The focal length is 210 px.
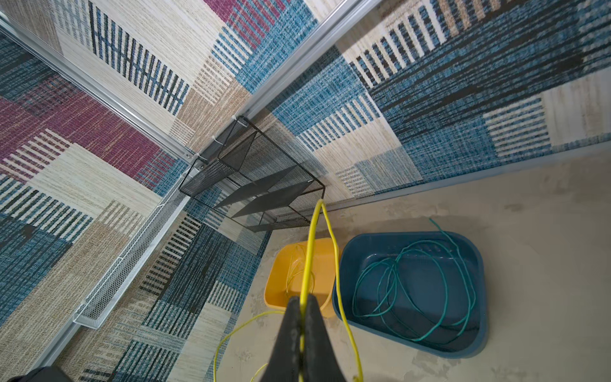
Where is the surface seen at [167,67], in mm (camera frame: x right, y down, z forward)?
(-315, -266, 503)

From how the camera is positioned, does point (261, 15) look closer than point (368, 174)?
Yes

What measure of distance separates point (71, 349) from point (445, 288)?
85.3 cm

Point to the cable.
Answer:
[310,247]

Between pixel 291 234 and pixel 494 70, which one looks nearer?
pixel 494 70

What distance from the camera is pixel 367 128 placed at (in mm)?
475

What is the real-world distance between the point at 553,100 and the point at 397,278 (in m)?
0.363

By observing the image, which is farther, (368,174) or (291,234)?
(291,234)

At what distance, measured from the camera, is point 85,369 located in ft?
1.763

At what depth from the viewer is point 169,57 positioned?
47.9 cm

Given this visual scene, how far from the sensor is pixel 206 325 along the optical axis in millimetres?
732

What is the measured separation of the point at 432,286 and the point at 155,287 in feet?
2.453

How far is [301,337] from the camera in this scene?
0.074m

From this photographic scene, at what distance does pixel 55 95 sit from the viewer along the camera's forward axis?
59.9 centimetres

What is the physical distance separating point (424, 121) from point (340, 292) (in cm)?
36.1

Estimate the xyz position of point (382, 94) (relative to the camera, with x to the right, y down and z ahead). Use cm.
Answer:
(15.1, -16.8, 40.8)

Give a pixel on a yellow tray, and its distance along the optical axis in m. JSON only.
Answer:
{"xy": [274, 290], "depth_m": 0.608}

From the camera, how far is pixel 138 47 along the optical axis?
48.4 cm

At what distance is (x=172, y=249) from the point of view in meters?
0.711
